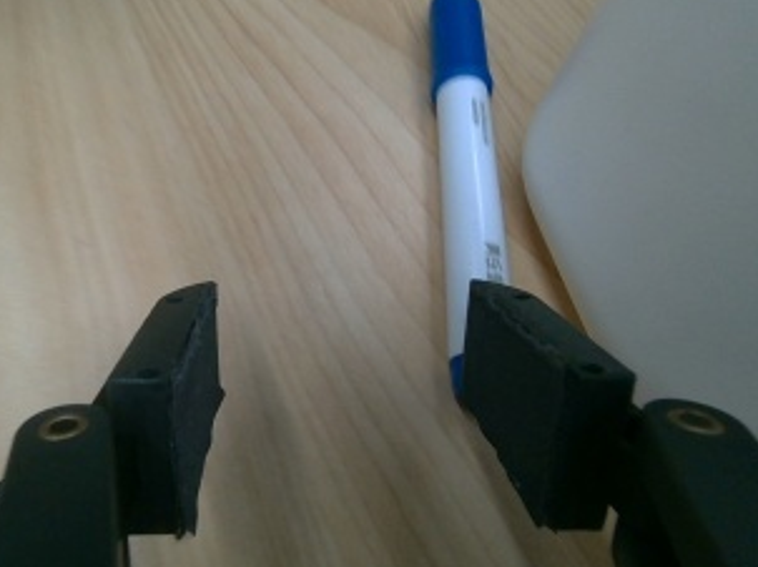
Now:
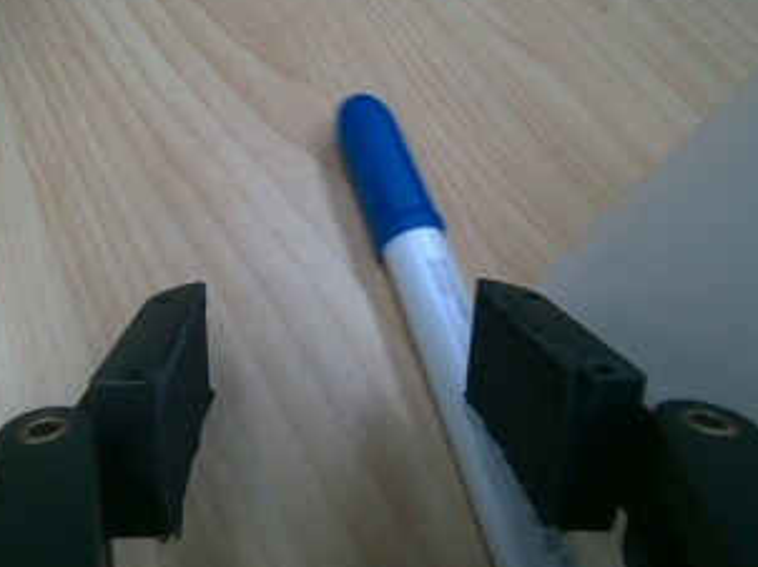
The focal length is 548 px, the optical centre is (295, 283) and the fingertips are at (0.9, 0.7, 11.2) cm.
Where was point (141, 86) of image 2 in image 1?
[240, 2]
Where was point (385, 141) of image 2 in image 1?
[461, 15]
